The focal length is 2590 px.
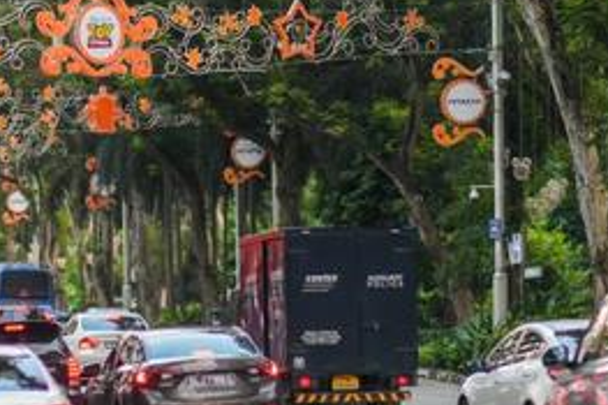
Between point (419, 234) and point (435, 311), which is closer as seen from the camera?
point (419, 234)

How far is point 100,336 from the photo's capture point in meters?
41.3

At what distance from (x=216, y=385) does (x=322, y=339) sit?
8.31 metres

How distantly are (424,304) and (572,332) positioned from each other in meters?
46.3

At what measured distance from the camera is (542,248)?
75469 mm

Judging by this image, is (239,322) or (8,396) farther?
(239,322)

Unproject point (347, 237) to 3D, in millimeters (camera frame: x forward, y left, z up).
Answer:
(37255, -630, -496)

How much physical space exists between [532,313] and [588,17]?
12.1 metres

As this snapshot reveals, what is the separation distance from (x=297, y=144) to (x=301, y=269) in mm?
29305

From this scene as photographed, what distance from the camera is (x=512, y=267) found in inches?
2366

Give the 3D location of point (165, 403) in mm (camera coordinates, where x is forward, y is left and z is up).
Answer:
(28200, 1503, -2177)

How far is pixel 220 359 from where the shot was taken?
28296mm

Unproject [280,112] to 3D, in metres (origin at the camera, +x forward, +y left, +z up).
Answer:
(59.00, 0.53, 2.05)

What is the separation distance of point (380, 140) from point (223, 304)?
530 inches

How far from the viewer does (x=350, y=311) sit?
36.8m

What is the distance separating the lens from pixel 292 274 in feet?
121

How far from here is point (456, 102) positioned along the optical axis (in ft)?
158

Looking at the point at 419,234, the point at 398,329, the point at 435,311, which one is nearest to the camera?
the point at 398,329

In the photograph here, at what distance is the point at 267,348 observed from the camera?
3809 cm

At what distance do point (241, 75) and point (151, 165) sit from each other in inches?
574

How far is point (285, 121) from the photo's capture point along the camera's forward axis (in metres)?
59.5

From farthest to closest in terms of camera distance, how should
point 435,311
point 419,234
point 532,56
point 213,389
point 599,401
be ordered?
point 435,311
point 419,234
point 532,56
point 213,389
point 599,401

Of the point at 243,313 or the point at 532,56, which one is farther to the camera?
the point at 532,56
